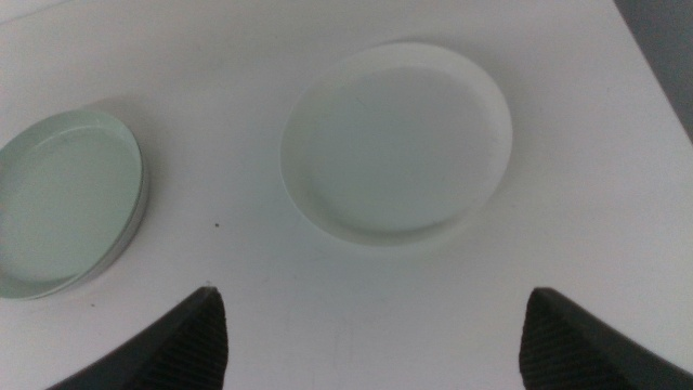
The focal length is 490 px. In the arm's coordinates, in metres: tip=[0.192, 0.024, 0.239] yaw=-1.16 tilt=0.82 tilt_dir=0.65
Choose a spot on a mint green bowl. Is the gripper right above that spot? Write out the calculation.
Mint green bowl: pixel (65, 206)
Going straight down, the gripper lands at: (444, 389)
Gap right in the picture ≈ -0.335 m
Gap up in the picture ≈ 0.161 m
Picture right, in the arm's axes = (cos(yaw), sin(yaw)) = (cos(-1.16), sin(-1.16)) = (0.399, -0.917)
Picture up, in the arm's axes = (-sin(yaw), cos(yaw)) = (0.917, 0.399)
Move = gap right × picture right + gap up × picture up = -0.335 × (0.399, -0.917) + 0.161 × (0.917, 0.399) = (0.014, 0.371) m
Target = tip + move = (0.192, 0.024) + (0.014, 0.371) = (0.206, 0.395) m
Length of the move = √(0.014² + 0.371²) = 0.371 m
Lined up (within 0.02 m)? 0.371 ≥ 0.02, so no
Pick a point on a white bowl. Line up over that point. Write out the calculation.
White bowl: pixel (395, 141)
Going straight down, the gripper lands at: (444, 389)
Gap right in the picture ≈ -0.024 m
Gap up in the picture ≈ 0.189 m
Picture right, in the arm's axes = (cos(yaw), sin(yaw)) = (cos(-1.16), sin(-1.16)) = (0.399, -0.917)
Picture up, in the arm's axes = (-sin(yaw), cos(yaw)) = (0.917, 0.399)
Move = gap right × picture right + gap up × picture up = -0.024 × (0.399, -0.917) + 0.189 × (0.917, 0.399) = (0.164, 0.097) m
Target = tip + move = (0.192, 0.024) + (0.164, 0.097) = (0.356, 0.121) m
Length of the move = √(0.164² + 0.097²) = 0.191 m
Lined up before moving (within 0.02 m)? 0.191 ≥ 0.02, so no
